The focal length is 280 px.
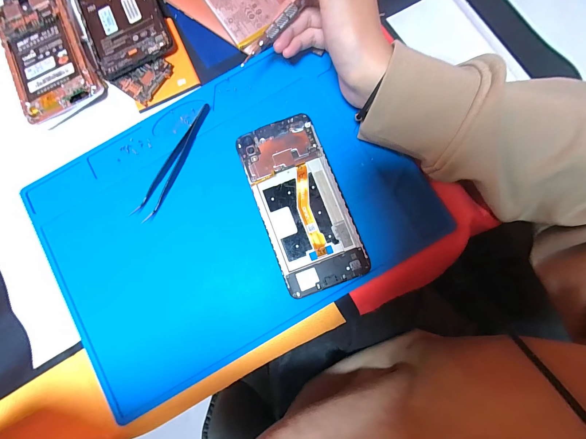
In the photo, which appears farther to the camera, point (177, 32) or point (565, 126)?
point (177, 32)

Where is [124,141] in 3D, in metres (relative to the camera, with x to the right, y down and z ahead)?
(-0.157, -0.073, 0.258)

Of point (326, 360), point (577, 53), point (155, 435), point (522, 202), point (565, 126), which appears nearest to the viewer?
point (565, 126)

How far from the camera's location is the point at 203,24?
0.27 m

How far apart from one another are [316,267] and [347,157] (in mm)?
101

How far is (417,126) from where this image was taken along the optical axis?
0.20 meters

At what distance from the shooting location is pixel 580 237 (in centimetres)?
22.2

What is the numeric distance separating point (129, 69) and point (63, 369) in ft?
0.89

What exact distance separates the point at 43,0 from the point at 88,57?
2.67 inches

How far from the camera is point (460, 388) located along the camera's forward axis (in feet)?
0.86

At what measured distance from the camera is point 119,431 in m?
0.22

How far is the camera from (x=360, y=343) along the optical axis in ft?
1.31

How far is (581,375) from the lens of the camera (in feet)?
0.60

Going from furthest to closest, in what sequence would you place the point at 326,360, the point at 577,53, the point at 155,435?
the point at 155,435 > the point at 326,360 > the point at 577,53

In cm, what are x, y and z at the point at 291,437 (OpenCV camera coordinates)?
(-0.1, 21.8, 27.6)

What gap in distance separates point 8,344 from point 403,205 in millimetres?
358

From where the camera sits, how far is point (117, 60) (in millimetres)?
256

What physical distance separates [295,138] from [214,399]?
514 millimetres

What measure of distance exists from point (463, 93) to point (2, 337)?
0.41m

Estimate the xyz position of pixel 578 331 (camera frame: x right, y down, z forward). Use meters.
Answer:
(0.251, 0.098, 0.242)

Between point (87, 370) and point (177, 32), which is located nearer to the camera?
point (87, 370)

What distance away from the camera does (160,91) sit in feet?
0.85

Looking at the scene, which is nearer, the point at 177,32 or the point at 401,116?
the point at 401,116
